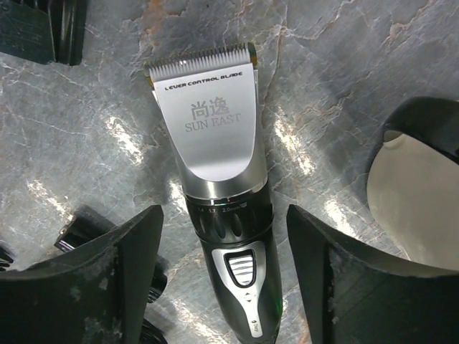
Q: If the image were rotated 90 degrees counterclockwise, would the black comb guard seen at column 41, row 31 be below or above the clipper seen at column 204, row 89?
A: below
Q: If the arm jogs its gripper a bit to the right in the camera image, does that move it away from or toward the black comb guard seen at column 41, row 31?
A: away from
